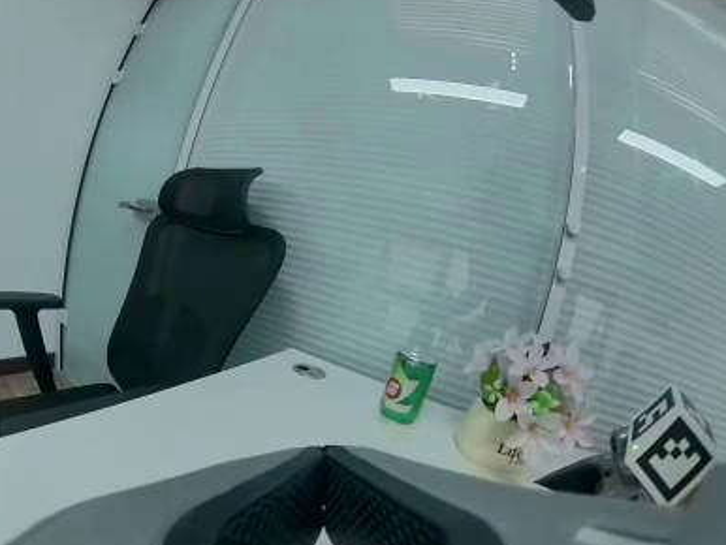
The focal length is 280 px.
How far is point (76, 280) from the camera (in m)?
1.215
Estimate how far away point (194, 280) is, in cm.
65.1
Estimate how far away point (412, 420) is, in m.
0.424
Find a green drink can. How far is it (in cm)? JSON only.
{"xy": [410, 376], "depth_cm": 40.3}
